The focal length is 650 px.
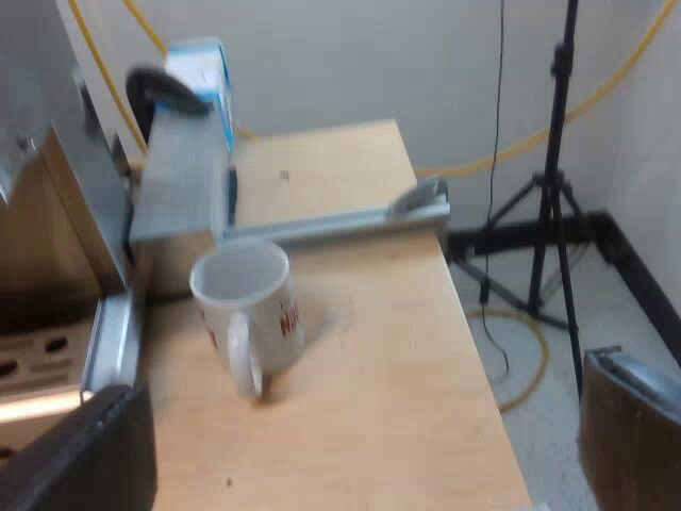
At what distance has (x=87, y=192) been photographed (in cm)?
53.3

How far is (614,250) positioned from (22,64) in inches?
59.84

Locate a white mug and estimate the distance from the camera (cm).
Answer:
[247,309], 50.1 cm

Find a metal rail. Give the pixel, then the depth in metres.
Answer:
(341, 221), 0.669 metres

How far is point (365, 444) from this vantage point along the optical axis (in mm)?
499

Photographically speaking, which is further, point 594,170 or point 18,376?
point 594,170

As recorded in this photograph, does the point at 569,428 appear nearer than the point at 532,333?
Yes

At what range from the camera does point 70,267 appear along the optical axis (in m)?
0.563

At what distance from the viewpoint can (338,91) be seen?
1398 mm

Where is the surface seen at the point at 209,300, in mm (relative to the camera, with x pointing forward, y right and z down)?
(502, -109, 26)

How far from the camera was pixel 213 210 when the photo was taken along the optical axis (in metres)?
0.638

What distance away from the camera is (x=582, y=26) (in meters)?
1.338

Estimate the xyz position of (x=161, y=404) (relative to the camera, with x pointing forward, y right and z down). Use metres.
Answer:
(0.549, -0.159, 0.115)

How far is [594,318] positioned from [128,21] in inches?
47.77

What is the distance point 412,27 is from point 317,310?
0.890m

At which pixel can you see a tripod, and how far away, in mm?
[548,192], 1288 mm

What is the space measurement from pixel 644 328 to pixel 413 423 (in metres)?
1.198

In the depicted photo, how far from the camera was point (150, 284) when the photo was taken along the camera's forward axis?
2.093ft

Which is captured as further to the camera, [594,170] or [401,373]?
[594,170]

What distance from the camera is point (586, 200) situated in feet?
5.462
